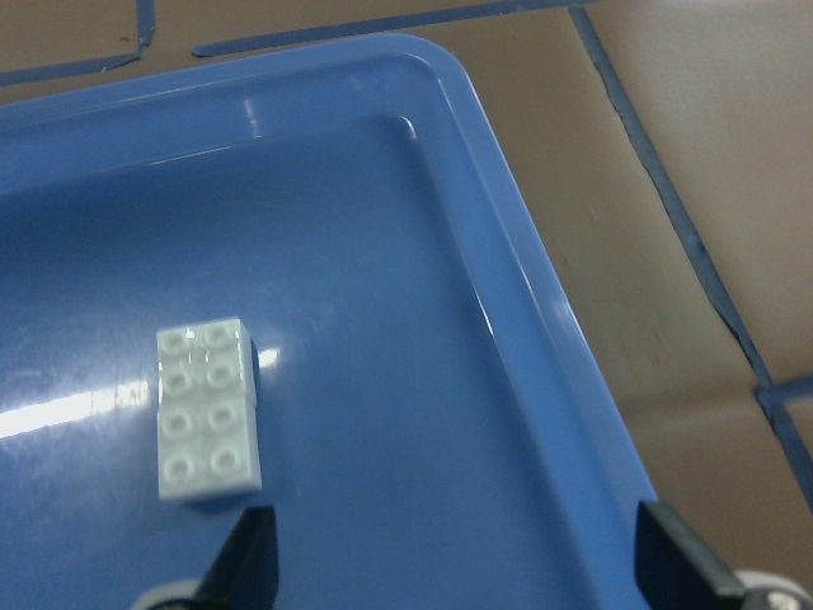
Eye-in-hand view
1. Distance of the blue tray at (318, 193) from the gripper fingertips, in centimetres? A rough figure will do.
17
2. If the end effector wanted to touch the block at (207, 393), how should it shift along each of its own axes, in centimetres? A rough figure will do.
left 9, then up 2, then forward 6
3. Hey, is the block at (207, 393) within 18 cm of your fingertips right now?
yes
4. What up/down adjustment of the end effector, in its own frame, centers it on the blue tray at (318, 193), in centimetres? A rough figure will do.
up 10
